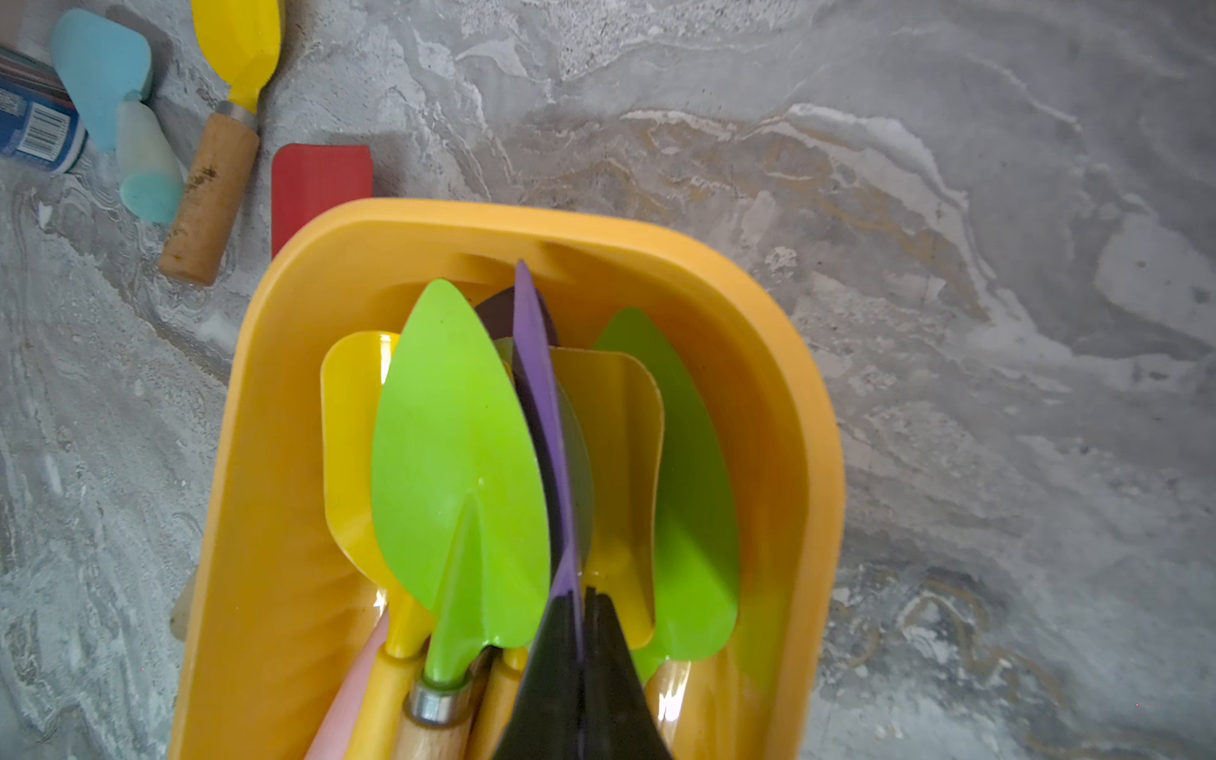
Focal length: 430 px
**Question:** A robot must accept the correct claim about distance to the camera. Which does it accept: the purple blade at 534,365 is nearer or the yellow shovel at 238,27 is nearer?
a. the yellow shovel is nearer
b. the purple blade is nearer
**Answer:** b

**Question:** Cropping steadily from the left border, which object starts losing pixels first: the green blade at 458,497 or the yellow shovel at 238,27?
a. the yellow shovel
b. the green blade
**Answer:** a

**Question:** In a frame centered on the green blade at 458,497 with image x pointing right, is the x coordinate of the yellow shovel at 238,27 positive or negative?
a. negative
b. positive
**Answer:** a

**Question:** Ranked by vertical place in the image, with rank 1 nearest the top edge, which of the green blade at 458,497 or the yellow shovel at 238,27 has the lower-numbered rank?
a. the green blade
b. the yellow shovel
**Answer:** b

